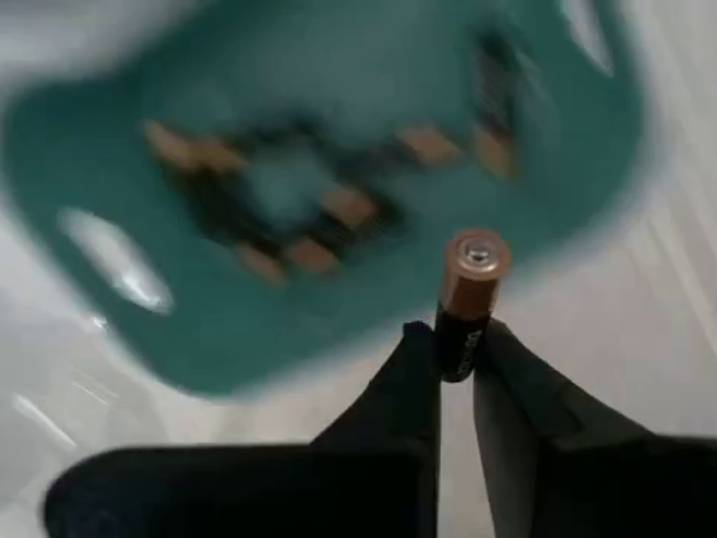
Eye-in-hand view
The picture puts the surface at <421, 274> at a depth of 19.3 centimeters.
Between the surface at <126, 256> and the surface at <687, 323>, the lens is nearest to the surface at <687, 323>.
The camera depth at the surface at <413, 165> is 17.5 centimeters.
Along the depth axis, the surface at <53, 156> lies beyond the surface at <632, 39> by 5.2 centimeters.
The real-world distance between the surface at <413, 165> and the surface at <687, 323> is approximately 12.8 centimeters.
The depth of the surface at <206, 229> is 20.2 centimeters.
